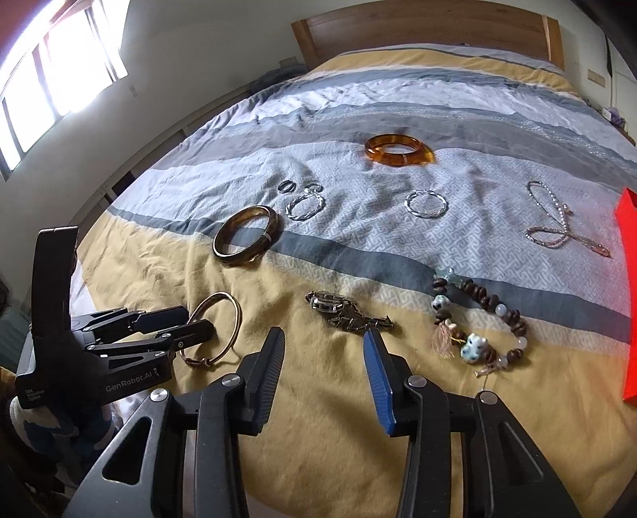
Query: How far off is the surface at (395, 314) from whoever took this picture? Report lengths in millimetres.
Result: The depth is 149 mm.
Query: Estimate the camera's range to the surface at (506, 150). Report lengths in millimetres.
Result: The depth is 222 mm.
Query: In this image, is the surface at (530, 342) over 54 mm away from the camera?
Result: Yes
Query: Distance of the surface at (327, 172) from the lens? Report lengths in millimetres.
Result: I'd estimate 276 mm.
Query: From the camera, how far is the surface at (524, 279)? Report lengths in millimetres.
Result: Approximately 130 mm.
